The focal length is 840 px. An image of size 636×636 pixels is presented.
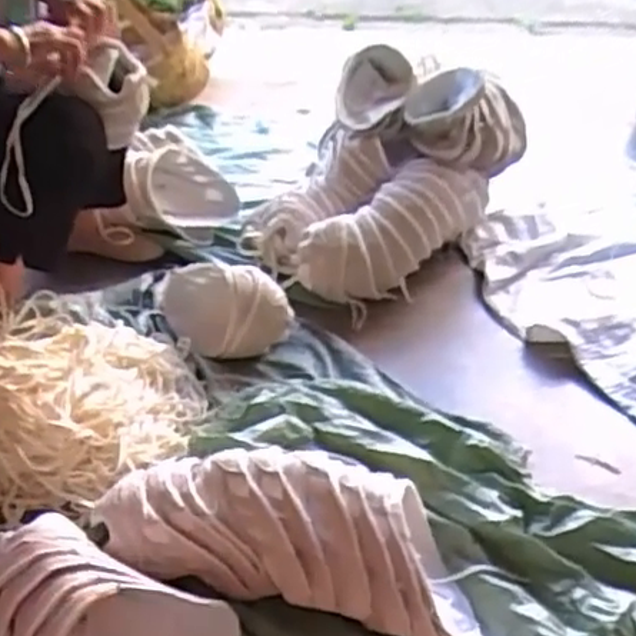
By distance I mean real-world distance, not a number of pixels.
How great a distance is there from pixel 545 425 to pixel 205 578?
0.608 m

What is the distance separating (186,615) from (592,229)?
3.899 feet

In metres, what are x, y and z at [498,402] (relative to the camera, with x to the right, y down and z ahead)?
(0.285, 0.134, 1.330)

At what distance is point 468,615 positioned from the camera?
39.55 inches

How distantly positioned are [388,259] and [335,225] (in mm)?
122

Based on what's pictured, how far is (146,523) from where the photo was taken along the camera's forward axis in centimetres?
96.3

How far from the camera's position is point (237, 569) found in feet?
3.202

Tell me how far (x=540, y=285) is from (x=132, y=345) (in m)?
0.796

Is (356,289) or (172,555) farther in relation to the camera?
(356,289)

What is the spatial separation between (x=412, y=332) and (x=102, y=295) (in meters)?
0.546

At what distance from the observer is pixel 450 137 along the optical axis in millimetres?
1579

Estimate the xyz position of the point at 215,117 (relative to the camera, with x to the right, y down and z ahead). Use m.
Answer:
(-0.249, -0.482, 2.038)

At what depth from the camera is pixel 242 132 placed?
210.0 centimetres

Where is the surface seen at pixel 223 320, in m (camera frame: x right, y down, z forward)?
(-0.157, 0.005, 1.389)

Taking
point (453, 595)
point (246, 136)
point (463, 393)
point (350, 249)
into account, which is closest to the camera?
point (453, 595)

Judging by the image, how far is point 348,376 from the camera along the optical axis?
4.478 ft

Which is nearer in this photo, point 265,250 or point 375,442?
point 375,442

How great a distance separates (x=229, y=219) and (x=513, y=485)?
0.816m

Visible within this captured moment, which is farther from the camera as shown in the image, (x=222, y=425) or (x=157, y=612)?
(x=222, y=425)

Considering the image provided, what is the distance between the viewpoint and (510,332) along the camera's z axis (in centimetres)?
150.4

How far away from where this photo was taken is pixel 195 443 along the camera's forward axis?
1160 mm

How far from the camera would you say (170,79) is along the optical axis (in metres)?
1.981

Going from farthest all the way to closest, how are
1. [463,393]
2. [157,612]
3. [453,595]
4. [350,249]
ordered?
[350,249] → [463,393] → [453,595] → [157,612]
